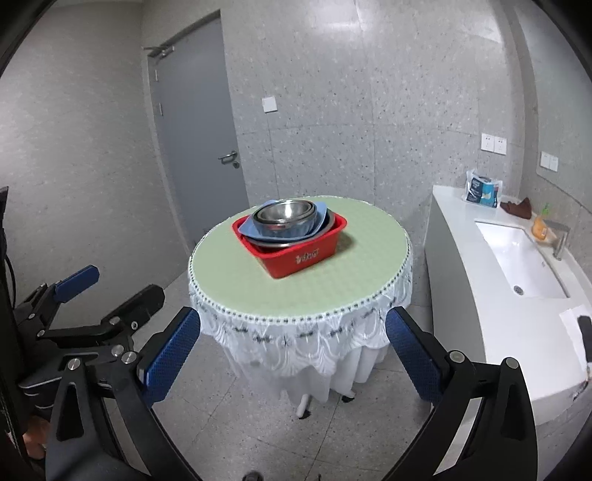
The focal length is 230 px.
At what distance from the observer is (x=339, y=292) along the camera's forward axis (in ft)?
1.343

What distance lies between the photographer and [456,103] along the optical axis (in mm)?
713

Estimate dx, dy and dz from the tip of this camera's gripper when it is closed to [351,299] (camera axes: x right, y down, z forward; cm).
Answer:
(10.6, 6.0, 26.0)

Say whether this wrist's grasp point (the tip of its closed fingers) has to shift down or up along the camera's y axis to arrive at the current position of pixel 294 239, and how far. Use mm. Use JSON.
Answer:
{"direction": "up", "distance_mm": 48}

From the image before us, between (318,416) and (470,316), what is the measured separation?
945 millimetres

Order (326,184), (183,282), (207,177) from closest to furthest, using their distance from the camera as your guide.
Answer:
(326,184) < (207,177) < (183,282)

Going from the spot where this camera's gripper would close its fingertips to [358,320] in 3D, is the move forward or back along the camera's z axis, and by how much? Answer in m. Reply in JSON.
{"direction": "forward", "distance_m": 0.263}

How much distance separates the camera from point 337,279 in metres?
0.440

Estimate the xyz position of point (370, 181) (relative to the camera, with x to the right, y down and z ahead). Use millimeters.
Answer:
(428, -346, 1146)

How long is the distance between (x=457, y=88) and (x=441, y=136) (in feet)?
0.925

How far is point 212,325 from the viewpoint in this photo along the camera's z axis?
0.461m

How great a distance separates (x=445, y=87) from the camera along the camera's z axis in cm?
69.3

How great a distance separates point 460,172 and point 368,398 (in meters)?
1.297

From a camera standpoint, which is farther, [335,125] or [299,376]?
[335,125]

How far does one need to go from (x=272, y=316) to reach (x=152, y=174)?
192.5cm

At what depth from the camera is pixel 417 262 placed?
50.67 inches

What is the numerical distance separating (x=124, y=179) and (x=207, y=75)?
1.045 meters

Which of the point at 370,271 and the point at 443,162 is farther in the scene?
the point at 443,162

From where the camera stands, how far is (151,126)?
152.2 cm

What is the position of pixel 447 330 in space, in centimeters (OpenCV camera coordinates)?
(50.7, 27.6, 57.4)

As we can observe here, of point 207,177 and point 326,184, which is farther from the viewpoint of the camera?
point 207,177

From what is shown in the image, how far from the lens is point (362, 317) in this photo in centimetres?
39.3

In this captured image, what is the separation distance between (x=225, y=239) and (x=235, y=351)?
0.309m

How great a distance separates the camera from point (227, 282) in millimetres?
471

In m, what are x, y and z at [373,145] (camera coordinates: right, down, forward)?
(0.417, -0.511, 1.029)

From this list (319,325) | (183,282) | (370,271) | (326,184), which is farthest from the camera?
(183,282)

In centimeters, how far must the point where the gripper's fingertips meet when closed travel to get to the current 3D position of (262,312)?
28.1
